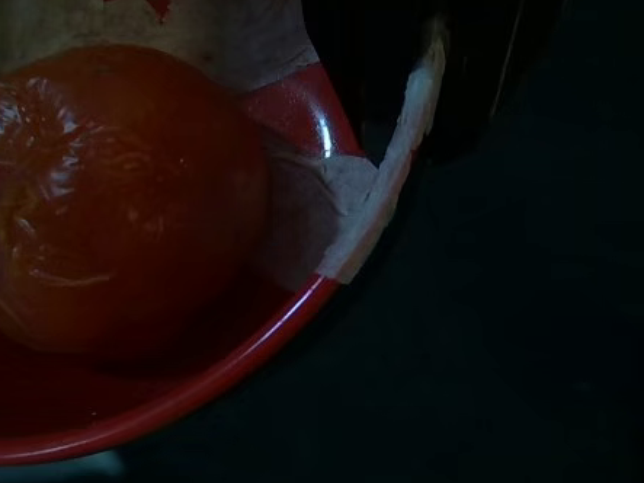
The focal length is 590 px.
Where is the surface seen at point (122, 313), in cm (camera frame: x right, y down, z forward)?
(-4.0, 1.4, 12.2)

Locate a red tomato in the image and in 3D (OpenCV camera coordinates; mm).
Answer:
[90,198], at (-40, -8, 106)

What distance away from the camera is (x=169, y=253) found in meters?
0.11

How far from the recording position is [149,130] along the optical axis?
0.11 m

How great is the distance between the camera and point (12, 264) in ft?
0.37

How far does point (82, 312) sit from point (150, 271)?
15 mm

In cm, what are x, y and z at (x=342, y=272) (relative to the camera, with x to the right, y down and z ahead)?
(0.3, 0.4, 8.1)

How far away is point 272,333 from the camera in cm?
8.5

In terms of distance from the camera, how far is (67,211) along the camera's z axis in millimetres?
107

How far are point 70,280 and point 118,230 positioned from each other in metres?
0.01

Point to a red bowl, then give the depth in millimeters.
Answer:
[189,402], 88 millimeters

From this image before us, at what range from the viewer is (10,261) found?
112mm

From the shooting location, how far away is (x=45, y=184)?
0.11m

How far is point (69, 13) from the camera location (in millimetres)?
161

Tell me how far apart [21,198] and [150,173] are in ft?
0.09
